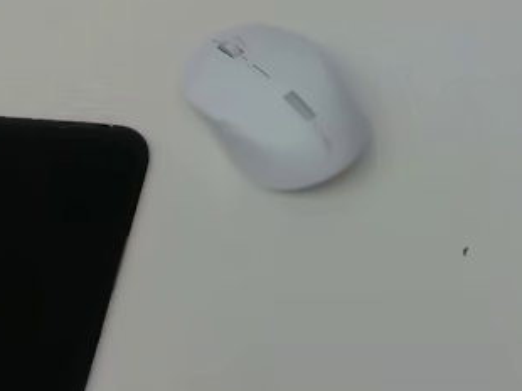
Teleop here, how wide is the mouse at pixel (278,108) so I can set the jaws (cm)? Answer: 5.9cm
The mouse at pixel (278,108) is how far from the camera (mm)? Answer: 436mm
